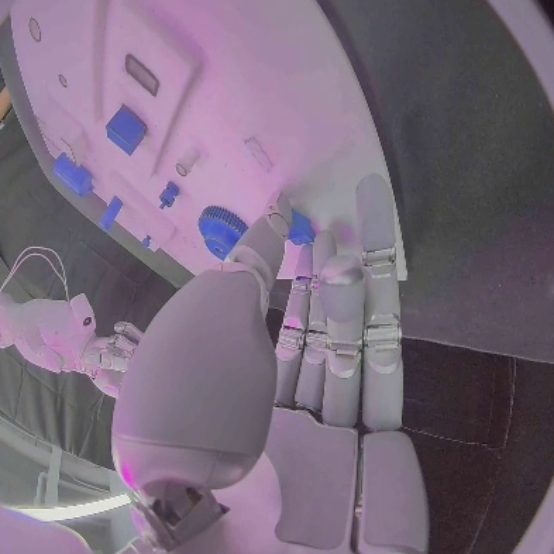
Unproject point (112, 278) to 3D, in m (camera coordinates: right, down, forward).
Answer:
(-0.902, -0.011, 0.809)

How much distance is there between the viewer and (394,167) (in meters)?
0.085

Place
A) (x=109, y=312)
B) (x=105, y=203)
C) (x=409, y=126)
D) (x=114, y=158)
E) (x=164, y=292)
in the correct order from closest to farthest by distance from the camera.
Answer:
(x=409, y=126) < (x=114, y=158) < (x=105, y=203) < (x=109, y=312) < (x=164, y=292)

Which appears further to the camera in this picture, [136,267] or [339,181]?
[136,267]

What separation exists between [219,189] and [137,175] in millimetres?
105

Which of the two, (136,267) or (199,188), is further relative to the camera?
(136,267)

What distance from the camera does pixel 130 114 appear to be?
85 millimetres

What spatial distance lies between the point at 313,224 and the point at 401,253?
6.6cm

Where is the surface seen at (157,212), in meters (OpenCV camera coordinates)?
(-0.144, -0.066, 0.201)

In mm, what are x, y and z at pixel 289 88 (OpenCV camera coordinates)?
(7, -67, 71)

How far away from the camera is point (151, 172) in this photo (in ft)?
0.445

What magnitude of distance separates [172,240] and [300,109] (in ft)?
0.843

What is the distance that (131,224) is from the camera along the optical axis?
0.800ft

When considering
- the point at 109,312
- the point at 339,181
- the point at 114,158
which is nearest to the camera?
the point at 339,181

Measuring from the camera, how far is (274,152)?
0.332 feet

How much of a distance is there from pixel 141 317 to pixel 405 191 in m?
1.282

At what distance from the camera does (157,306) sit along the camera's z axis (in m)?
1.067

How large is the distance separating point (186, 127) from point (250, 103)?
0.156 feet

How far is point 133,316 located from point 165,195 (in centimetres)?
110.7

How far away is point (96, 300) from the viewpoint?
73.0 cm

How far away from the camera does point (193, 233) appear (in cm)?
22.1

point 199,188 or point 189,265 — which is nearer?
point 199,188

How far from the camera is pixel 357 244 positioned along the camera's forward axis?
5.29 inches
